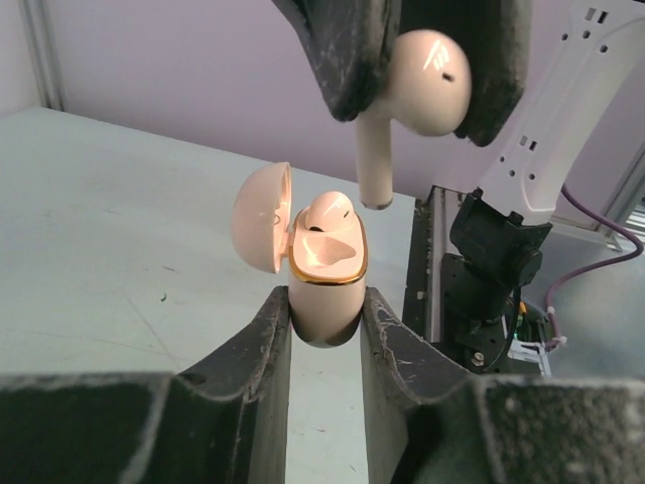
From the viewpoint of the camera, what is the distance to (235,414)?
0.164ft

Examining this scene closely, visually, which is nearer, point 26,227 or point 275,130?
point 26,227

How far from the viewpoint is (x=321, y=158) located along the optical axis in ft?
2.567

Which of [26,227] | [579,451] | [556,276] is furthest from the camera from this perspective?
[556,276]

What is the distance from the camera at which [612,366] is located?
46.7 cm

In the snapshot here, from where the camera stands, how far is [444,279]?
0.532 m

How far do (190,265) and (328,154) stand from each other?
0.363 metres

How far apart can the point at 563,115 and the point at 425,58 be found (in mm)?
351

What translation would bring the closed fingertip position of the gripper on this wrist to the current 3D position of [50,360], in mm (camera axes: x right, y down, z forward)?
(-238, 85, 231)

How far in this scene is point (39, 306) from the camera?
1.405 ft

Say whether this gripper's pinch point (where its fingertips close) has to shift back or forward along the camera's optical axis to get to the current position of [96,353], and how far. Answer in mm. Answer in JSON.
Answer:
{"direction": "forward", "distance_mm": 244}

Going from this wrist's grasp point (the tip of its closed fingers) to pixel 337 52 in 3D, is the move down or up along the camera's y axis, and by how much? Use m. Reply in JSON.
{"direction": "up", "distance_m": 0.046}

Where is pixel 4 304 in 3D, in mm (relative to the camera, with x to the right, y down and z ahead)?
(-305, 60, 424)

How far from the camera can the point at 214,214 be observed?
601 millimetres

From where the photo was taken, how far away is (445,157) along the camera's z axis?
73.8cm

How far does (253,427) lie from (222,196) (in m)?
0.605

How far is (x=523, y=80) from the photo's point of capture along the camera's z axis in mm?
65

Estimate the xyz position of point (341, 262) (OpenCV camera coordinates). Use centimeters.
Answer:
(0.5, 0.6, 11.9)

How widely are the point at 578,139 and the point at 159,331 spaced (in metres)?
0.416

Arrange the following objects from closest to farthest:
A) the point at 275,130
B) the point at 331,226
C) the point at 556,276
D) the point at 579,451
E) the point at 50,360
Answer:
1. the point at 579,451
2. the point at 331,226
3. the point at 50,360
4. the point at 556,276
5. the point at 275,130

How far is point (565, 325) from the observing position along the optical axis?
512 millimetres

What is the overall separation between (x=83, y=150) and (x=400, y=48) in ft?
2.464

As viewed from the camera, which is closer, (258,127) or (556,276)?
(556,276)

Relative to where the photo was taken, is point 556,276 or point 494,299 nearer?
point 494,299

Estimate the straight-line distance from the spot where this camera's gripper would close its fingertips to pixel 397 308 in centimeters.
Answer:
36.9

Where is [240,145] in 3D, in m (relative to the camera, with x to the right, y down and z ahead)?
(-0.150, -0.177, 0.804)

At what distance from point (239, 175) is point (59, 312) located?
1.142ft
